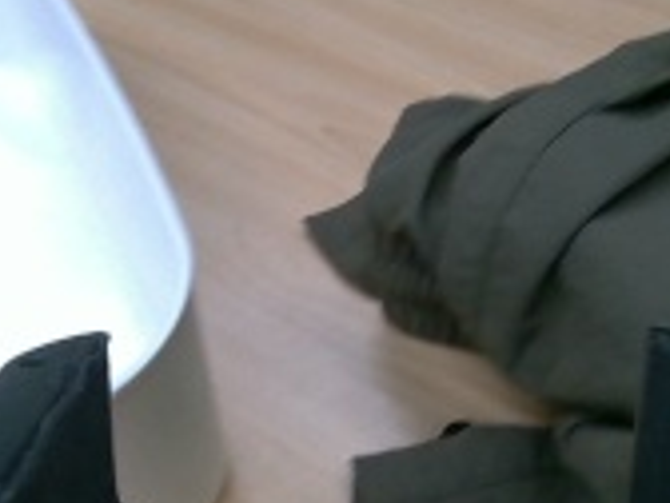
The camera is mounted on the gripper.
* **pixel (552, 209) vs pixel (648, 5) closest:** pixel (552, 209)
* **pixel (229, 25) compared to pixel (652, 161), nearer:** pixel (652, 161)
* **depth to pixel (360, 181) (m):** 0.352
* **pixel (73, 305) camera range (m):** 0.321
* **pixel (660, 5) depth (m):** 0.413
